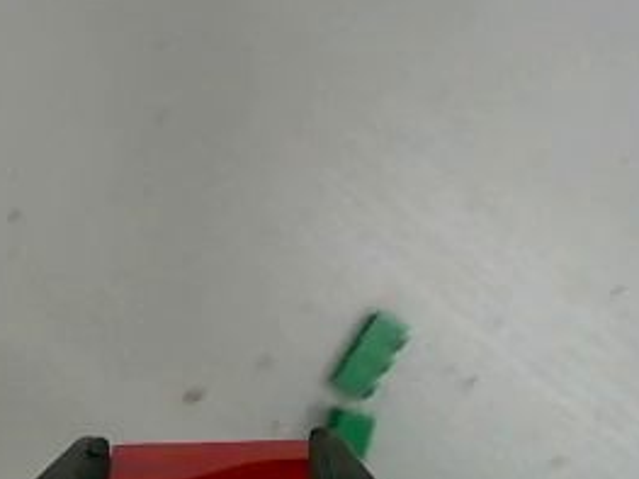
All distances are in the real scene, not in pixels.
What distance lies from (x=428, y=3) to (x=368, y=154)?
0.154 feet

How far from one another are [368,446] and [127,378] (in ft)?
0.232

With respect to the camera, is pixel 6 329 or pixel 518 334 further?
pixel 518 334

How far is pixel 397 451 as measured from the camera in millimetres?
272

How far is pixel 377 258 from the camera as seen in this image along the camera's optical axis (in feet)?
0.906

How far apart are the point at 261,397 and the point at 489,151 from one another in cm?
9.6

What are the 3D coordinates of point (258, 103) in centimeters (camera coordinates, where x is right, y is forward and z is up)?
(-1.8, 27.5, 3.8)

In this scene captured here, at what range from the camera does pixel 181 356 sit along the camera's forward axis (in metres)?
0.265

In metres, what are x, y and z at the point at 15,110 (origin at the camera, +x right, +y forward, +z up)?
(-0.084, 0.264, 0.036)

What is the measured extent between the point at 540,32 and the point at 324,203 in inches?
3.17

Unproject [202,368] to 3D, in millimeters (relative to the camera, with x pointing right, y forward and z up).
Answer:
(-33, 266, -36)

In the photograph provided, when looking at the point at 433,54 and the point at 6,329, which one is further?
the point at 433,54

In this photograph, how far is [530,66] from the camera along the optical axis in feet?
0.944

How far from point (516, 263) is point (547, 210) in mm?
18

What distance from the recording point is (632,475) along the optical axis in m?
0.282

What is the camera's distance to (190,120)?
0.890 feet

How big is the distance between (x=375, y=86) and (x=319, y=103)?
0.017 meters

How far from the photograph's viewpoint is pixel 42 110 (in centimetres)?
26.5

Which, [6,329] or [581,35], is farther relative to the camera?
[581,35]

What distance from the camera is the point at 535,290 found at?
0.282 meters

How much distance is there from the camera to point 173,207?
0.268 m
